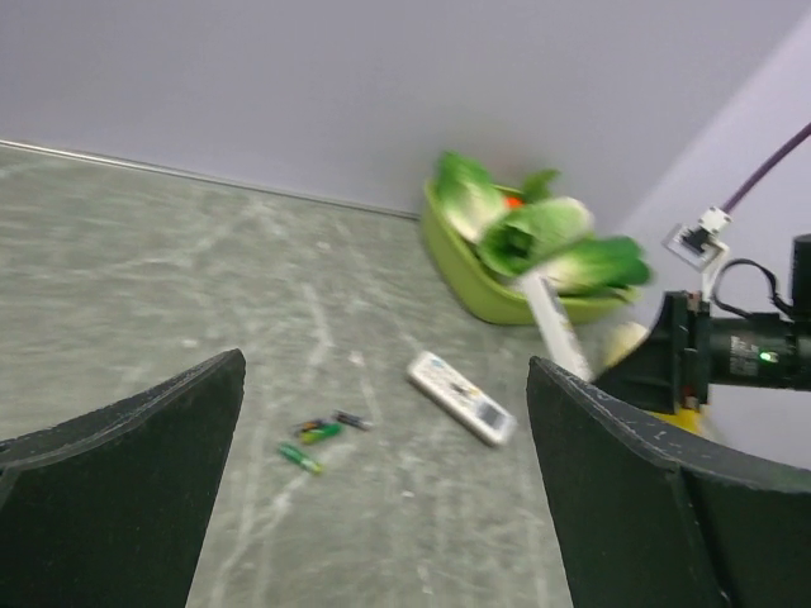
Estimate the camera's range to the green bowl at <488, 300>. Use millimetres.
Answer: 676 millimetres
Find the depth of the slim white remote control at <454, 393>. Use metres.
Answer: 0.562 metres
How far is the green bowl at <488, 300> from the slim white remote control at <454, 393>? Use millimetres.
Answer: 166 millimetres
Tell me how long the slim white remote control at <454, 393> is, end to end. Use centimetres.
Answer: 13.6 centimetres
